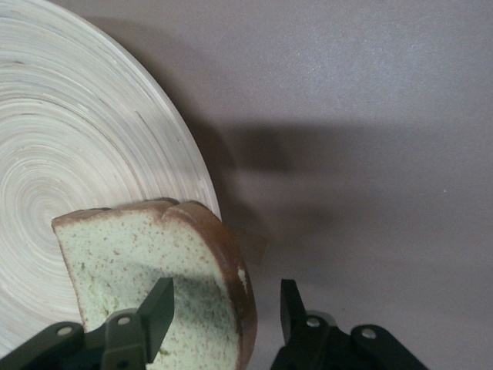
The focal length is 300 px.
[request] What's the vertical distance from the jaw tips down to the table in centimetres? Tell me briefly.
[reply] To bring its tips level with the table, the hand must descend 5.0 centimetres.
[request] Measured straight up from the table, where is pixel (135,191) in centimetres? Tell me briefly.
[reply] Measured up from the table, pixel (135,191) is at 2.3 centimetres.
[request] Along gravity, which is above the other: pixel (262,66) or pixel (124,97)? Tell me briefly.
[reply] Of pixel (262,66) and pixel (124,97), pixel (124,97) is higher.
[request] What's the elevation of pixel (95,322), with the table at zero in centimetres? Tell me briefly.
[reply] Relative to the table, the height of pixel (95,322) is 4.4 centimetres.
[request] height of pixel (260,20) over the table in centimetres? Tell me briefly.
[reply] Pixel (260,20) is 0.0 centimetres above the table.
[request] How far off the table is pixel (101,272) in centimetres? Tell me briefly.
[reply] Relative to the table, the height of pixel (101,272) is 4.5 centimetres.
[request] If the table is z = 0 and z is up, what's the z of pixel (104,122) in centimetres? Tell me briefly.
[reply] Pixel (104,122) is 2.5 centimetres above the table.
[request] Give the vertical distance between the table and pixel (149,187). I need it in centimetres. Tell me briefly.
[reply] Relative to the table, the height of pixel (149,187) is 2.8 centimetres.
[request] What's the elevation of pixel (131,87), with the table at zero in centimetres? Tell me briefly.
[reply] Pixel (131,87) is 4.1 centimetres above the table.
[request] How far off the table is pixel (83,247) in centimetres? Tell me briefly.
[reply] Measured up from the table, pixel (83,247) is at 4.1 centimetres.
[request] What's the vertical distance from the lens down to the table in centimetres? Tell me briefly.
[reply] The lens's height over the table is 18.7 centimetres.
